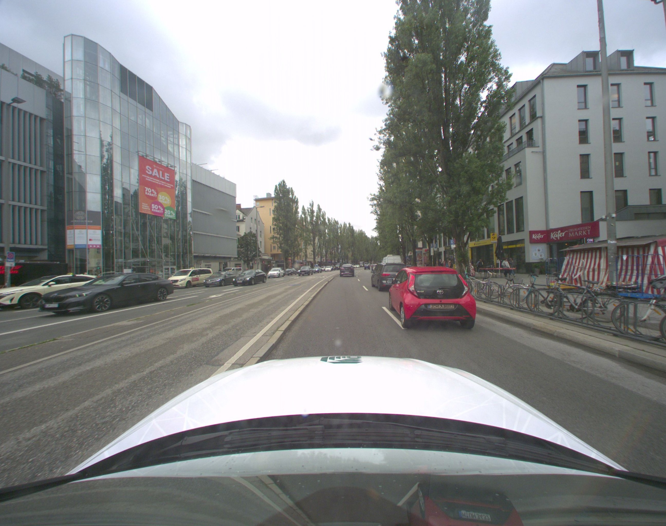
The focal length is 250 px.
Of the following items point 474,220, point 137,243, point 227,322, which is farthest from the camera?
point 137,243

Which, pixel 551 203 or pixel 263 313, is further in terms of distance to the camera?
pixel 551 203

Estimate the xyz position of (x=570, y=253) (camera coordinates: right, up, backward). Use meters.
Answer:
(11.40, 0.40, -12.19)

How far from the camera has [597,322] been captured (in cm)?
586

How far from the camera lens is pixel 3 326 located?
24.9 ft

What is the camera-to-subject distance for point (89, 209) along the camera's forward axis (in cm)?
2519

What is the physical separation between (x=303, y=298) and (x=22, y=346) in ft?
24.5

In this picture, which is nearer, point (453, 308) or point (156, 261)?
point (453, 308)

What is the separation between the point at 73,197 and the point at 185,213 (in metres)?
11.6

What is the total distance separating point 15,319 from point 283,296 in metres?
9.39

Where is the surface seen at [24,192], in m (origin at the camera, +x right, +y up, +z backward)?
(-30.46, 6.61, -24.21)

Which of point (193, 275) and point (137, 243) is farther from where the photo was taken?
point (137, 243)

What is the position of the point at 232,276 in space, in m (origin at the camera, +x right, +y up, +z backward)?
(-10.74, -1.54, -25.34)

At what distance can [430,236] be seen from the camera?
24092 mm

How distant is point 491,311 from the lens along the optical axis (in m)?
7.42

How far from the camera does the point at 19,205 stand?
23.9 m

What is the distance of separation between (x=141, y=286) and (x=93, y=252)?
24.5 m

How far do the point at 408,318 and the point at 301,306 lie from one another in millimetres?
4125

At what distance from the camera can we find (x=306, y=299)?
396 inches

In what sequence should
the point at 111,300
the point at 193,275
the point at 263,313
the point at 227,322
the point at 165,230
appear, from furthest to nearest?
the point at 165,230, the point at 193,275, the point at 111,300, the point at 263,313, the point at 227,322

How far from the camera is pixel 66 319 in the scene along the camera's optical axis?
27.8 feet

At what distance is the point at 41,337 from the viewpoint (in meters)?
5.98

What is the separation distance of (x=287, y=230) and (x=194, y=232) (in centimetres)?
2682
